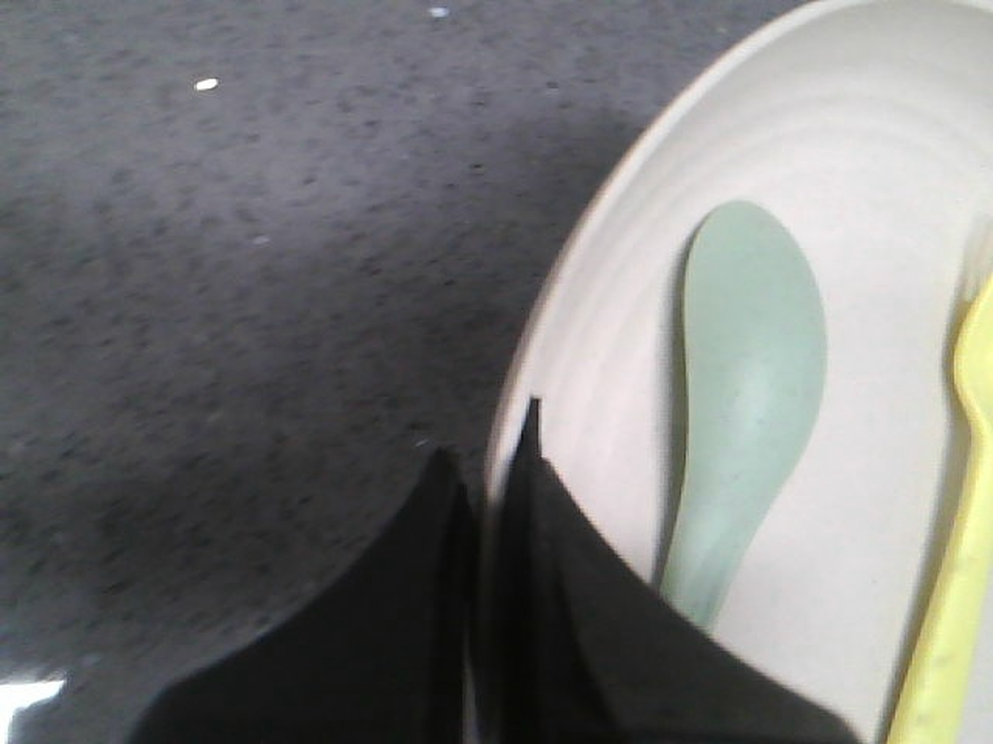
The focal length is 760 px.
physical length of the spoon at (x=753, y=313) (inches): 3
